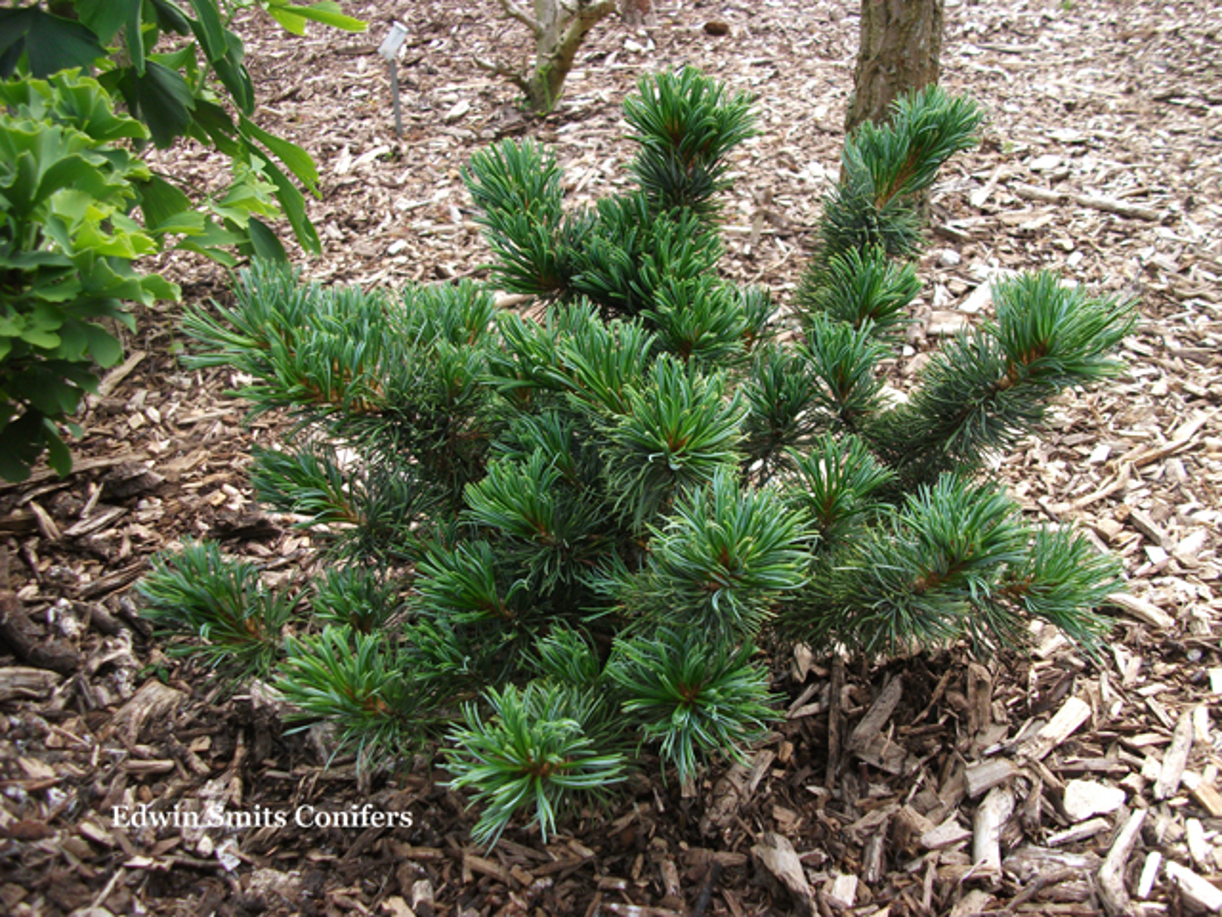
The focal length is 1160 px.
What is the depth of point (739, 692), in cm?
60.1
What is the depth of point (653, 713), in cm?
61.7
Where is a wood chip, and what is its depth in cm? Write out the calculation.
Pixel: (991, 828)
Endpoints: (982, 868), (1001, 788)
Size in the image = √((1001 − 982)² + (868 − 788)²) = 82 px
Actual size ≈ 5.7 cm
Depth = focal length × actual size ÷ size in the image = 1160 × 5.7 ÷ 82 = 80.6 cm
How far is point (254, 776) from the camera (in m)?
0.846
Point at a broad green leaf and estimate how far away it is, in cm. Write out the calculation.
Pixel: (92, 109)
Endpoints: (31, 81), (144, 138)
Size in the image = √((144 − 31)² + (138 − 81)²) = 127 px
Actual size ≈ 7.0 cm
Depth = focal length × actual size ÷ size in the image = 1160 × 7.0 ÷ 127 = 63.9 cm
